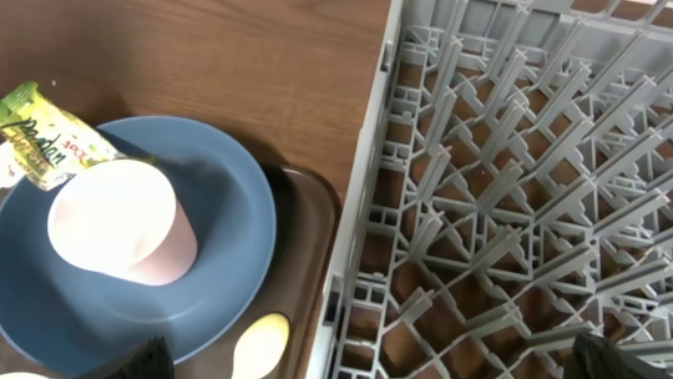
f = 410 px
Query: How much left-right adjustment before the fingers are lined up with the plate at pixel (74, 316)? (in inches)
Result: 8.6 to the left
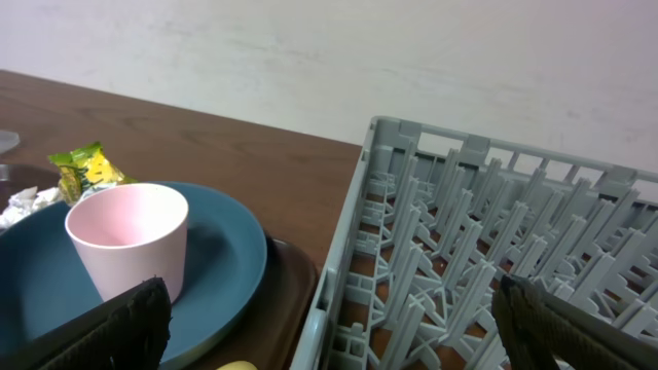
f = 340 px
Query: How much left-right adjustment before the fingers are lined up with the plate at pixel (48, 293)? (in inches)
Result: 8.5 to the left
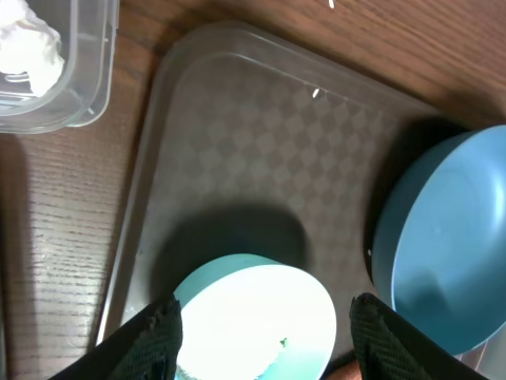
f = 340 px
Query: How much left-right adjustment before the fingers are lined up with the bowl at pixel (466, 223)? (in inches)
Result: 7.8 to the right
